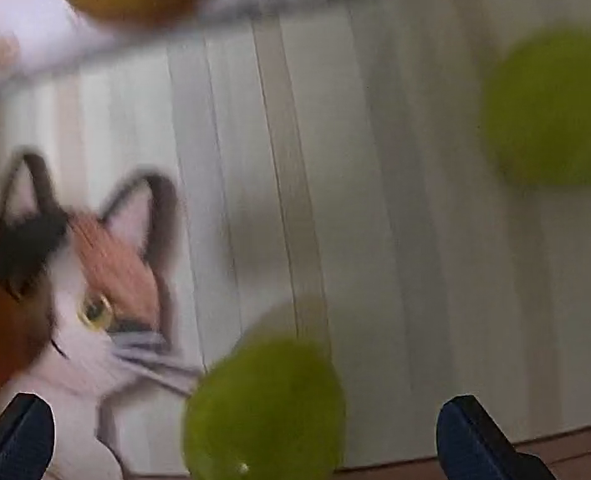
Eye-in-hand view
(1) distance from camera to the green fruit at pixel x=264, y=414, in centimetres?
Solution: Around 14.5 cm
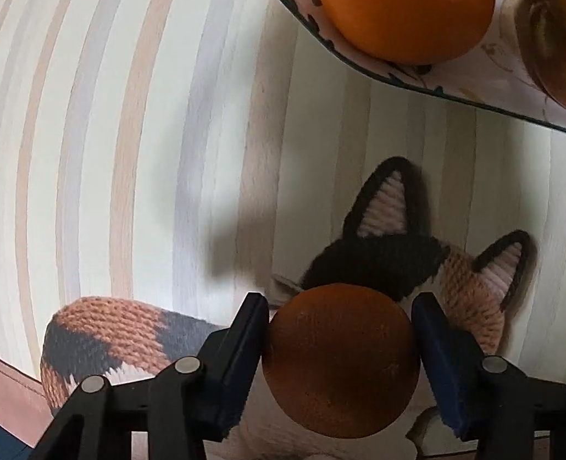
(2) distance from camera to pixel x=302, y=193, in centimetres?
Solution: Around 13.2 cm
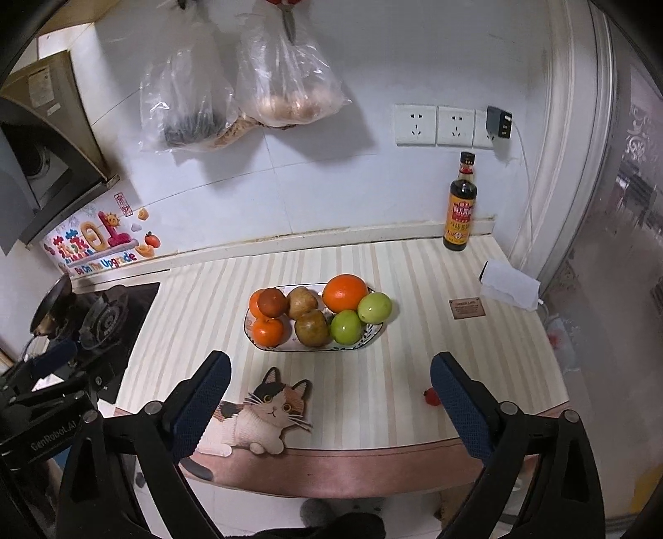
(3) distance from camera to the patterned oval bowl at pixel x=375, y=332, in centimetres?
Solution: Around 43.8 cm
